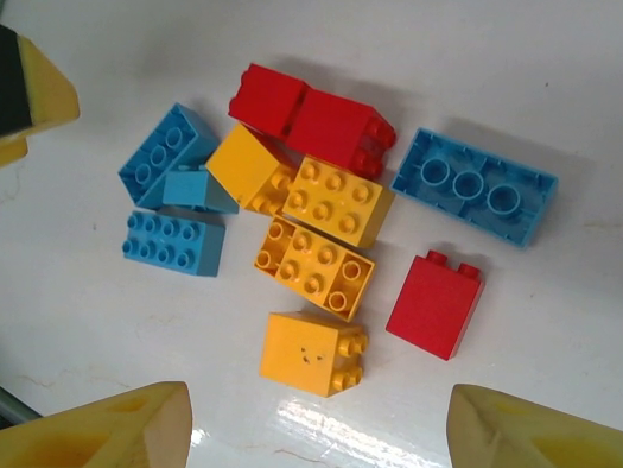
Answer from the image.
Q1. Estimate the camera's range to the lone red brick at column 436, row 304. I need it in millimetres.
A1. 208 millimetres

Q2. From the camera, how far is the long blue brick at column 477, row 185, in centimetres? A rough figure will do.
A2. 20 centimetres

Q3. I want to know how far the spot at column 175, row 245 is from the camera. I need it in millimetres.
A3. 280 millimetres

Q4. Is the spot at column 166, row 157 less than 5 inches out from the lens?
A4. nope

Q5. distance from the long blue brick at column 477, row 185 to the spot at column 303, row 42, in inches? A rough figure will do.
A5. 6 inches

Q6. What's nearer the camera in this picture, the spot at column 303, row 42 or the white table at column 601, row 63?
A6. the white table at column 601, row 63

